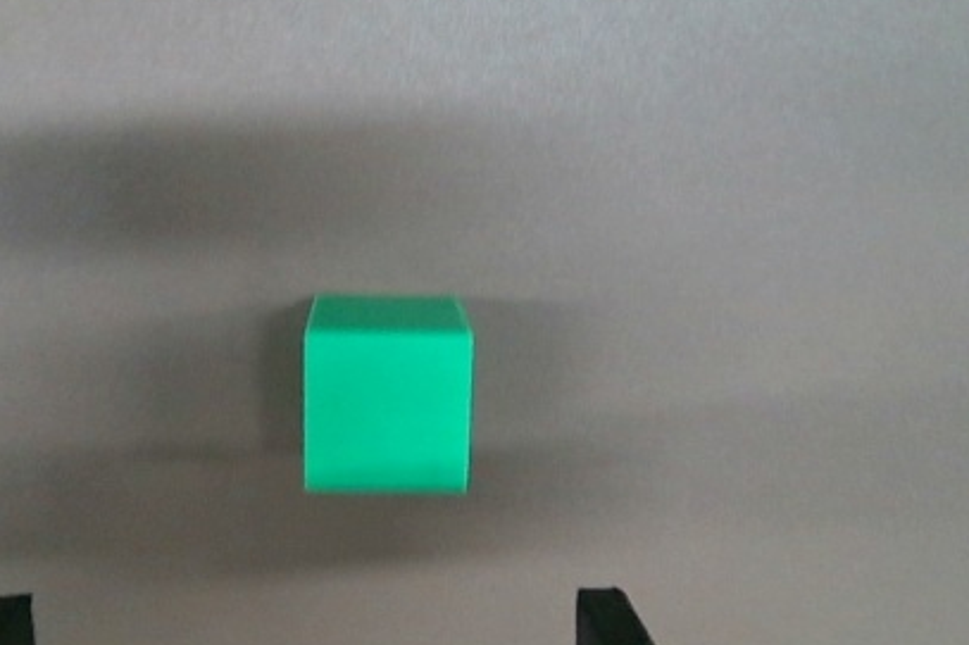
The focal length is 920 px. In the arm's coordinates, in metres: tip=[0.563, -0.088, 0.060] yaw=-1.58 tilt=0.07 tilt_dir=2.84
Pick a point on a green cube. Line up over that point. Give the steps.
Green cube: pixel (386, 358)
Going straight down, the gripper lands at: (327, 461)
Gap right in the image ≈ 0.015 m
Gap up in the image ≈ 0.036 m
Image right, in the arm's axes = (cos(yaw), sin(yaw)) = (cos(-1.58), sin(-1.58)) = (-0.009, -1.000)
Image up, in the arm's axes = (-sin(yaw), cos(yaw)) = (1.000, -0.009)
Move = gap right · image right + gap up · image up = 0.015 · (-0.009, -1.000) + 0.036 · (1.000, -0.009) = (0.036, -0.015) m
Goal = tip + move = (0.563, -0.088) + (0.036, -0.015) = (0.599, -0.103) m
Length of the move = √(0.036² + (-0.015)²) = 0.039 m
Already lined up (within 0.02 m)? 0.039 ≥ 0.02, so no
